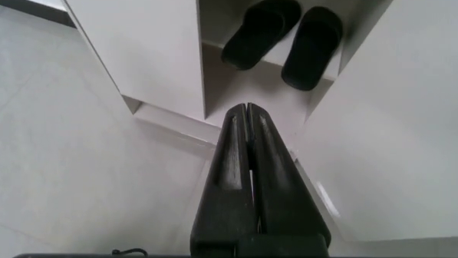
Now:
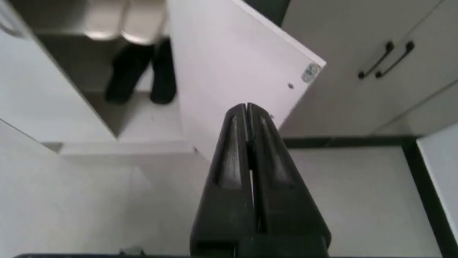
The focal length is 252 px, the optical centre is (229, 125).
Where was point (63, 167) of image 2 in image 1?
[133, 130]
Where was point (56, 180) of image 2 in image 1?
[122, 142]
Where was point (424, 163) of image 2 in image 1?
out of view
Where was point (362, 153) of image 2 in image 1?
out of view
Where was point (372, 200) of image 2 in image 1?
out of view
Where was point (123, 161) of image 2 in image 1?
[198, 146]
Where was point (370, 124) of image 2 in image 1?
out of view
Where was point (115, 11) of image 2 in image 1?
out of view
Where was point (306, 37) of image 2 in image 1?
out of view
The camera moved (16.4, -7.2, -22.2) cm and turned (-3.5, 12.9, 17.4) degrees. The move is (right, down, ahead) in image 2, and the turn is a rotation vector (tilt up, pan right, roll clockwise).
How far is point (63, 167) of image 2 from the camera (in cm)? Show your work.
Same point in image 1: (133, 130)
Lens distortion: small
Without the rotation = (133, 130) rotated by (3.5, -12.9, -17.4) degrees = (66, 156)
Disparity in y = 156 − 167 = -11 px
Pixels from centre = 156 − 125 = 31 px
Depth = (focal length × move down − pixels from centre × move ahead) ÷ disparity = (252 × (-7.2) − 31 × (-22.2)) ÷ (-11) = (-1814.4 − (-688.2)) ÷ (-11) = -1126.2 ÷ (-11) = 102.4 cm
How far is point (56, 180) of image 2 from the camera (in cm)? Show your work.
Same point in image 1: (122, 142)
Lens distortion: small
Without the rotation = (122, 142) rotated by (3.5, -12.9, -17.4) degrees = (58, 172)
Disparity in y = 172 − 180 = -8 px, too small to triangulate
Depth ≈ 99.9 cm
